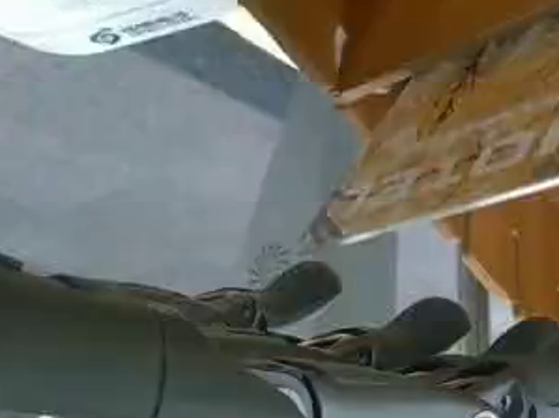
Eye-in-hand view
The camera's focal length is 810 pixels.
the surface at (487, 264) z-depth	20 cm.
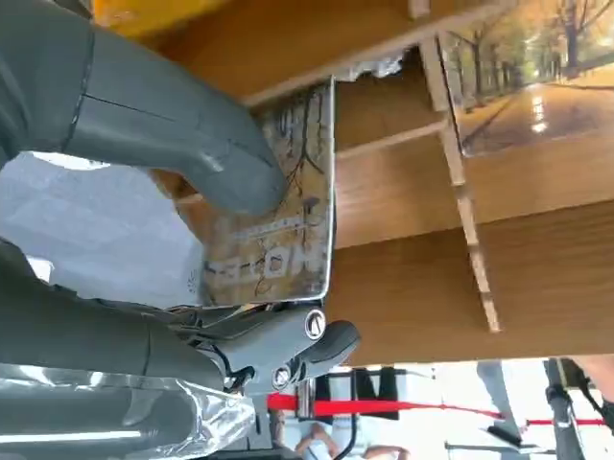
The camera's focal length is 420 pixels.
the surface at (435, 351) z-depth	21 cm.
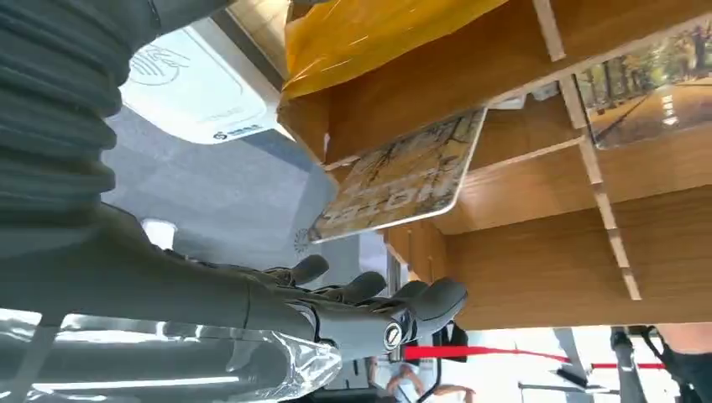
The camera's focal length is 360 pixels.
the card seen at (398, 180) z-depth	12 cm.
